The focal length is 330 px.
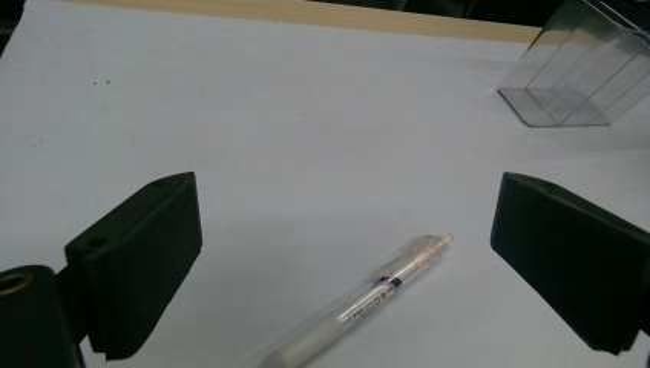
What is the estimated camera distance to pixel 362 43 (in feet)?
1.129

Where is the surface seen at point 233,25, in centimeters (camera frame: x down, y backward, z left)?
(-15.0, -31.2, 8.6)

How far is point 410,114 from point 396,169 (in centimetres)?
7.1

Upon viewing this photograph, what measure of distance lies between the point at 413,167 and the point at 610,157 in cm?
22.7

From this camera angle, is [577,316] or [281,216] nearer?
[577,316]

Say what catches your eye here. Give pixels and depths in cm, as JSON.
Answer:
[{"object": "pen", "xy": [368, 302], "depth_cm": 17.2}]

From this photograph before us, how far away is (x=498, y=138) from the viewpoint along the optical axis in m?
0.300

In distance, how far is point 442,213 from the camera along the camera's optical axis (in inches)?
9.09

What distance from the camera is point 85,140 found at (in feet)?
0.657

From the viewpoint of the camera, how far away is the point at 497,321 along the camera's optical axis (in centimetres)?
19.1

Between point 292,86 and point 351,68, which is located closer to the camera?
point 292,86

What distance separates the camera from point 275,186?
0.698 feet

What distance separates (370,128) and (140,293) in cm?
22.5

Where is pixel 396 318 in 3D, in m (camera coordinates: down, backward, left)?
(0.072, -0.179, -0.038)

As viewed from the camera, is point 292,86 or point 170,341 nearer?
point 170,341

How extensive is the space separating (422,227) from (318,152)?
0.088 metres

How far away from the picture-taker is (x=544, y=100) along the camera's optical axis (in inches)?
12.96

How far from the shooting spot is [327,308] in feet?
0.570
